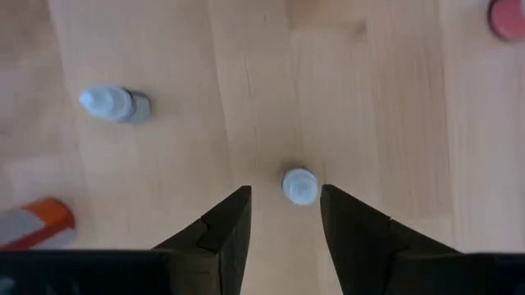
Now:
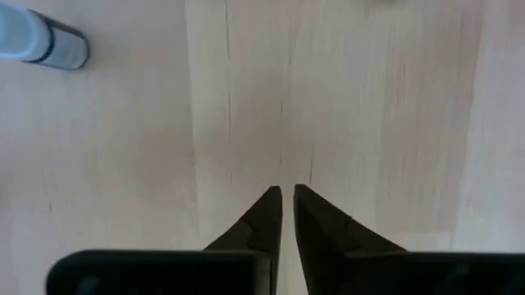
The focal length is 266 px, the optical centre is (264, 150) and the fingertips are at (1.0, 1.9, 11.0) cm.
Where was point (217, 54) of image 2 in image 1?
[242, 95]
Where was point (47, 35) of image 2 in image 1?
[131, 102]
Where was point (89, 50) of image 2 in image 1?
[152, 105]
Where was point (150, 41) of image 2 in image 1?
[194, 92]
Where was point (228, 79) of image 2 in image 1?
[252, 112]
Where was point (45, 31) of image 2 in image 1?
[130, 100]
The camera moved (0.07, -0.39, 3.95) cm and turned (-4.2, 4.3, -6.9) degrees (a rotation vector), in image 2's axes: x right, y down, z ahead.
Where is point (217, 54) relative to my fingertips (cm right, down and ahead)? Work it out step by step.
Match in image 1: (242, 95)
Lens distortion: small
Without the rotation = (242, 95) rotated by (4.2, -4.3, 6.9) degrees = (229, 70)
Disparity in y = 70 - 54 = 16 px
Pixels from centre = 70 - 150 = -80 px
Depth = (focal length × move down - pixels from centre × move ahead) / disparity = (266 × (-0.39) - (-80) × 3.95) / 16 = (-103.74 - (-316)) / 16 = 212.26 / 16 = 13.3 cm
Right of the camera = (x - centre x) × depth / focal length = (217 - 264) × 13.3 / 266 = -2.4 cm
Down from the camera = (y - centre y) × depth / focal length = (54 - 150) × 13.3 / 266 = -4.8 cm
Offset = (right, down, depth) - fingertips = (-2.4, -4.8, 13.3) - (1.0, 1.9, 11.0) = (-3.4, -6.7, 2.3) cm
Between the fingers? no
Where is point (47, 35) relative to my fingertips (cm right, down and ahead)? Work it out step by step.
Match in image 1: (131, 102)
Lens distortion: small
Without the rotation = (131, 102) rotated by (4.2, -4.3, 6.9) degrees = (111, 61)
Disparity in x = 111 - 47 = 64 px
Pixels from centre = 111 - 264 = -153 px
Depth = (focal length × move right - pixels from centre × move ahead) / disparity = (266 × 0.07 - (-153) × 3.95) / 64 = (18.62 - (-604.35)) / 64 = 622.97 / 64 = 9.7 cm
Right of the camera = (x - centre x) × depth / focal length = (47 - 264) × 9.7 / 266 = -7.9 cm
Down from the camera = (y - centre y) × depth / focal length = (35 - 150) × 9.7 / 266 = -4.2 cm
Offset = (right, down, depth) - fingertips = (-7.9, -4.2, 9.7) - (1.0, 1.9, 11.0) = (-8.9, -6.1, -1.3) cm
Between the fingers? no
